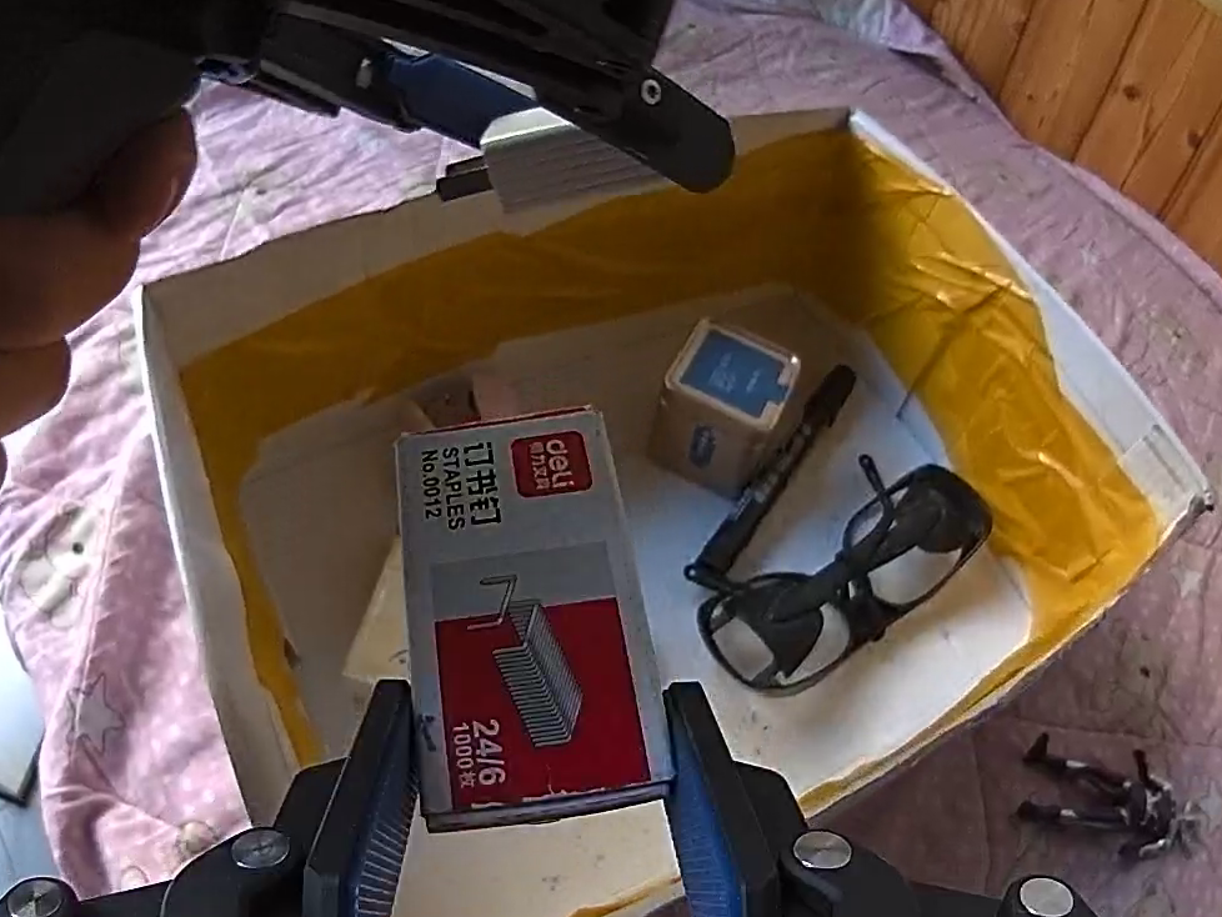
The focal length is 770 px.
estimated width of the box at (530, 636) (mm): 36
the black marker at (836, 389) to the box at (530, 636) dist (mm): 279
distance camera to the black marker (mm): 342
